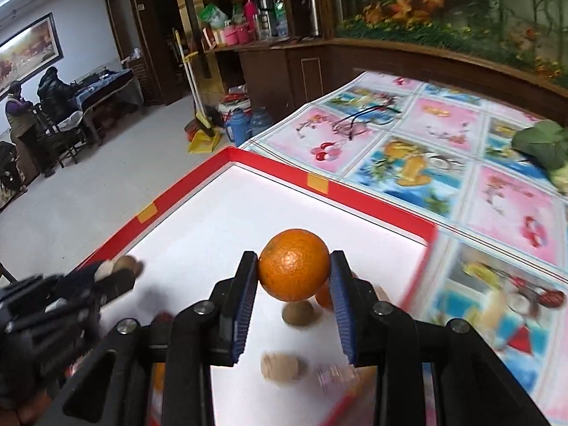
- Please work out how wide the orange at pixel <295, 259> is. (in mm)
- About 31 millimeters
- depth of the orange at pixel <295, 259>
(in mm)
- About 106 millimeters
